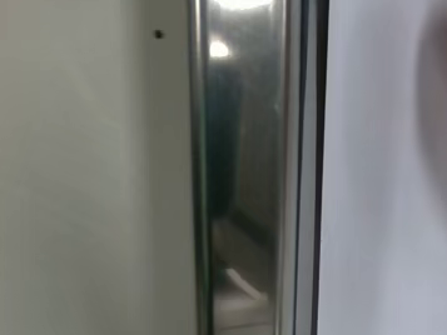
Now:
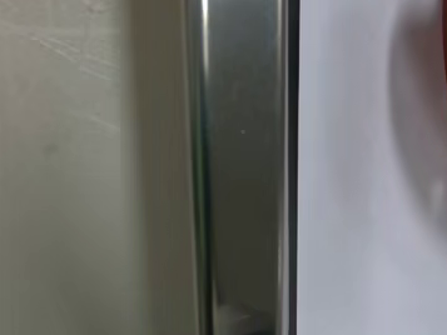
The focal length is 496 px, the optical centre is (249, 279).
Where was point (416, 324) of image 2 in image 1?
out of view
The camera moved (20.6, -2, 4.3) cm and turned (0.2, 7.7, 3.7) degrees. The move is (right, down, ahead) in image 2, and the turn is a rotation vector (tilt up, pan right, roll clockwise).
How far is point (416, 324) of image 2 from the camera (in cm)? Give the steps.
Same point in image 1: out of view, so can't triangulate
Estimated depth: about 12.9 cm
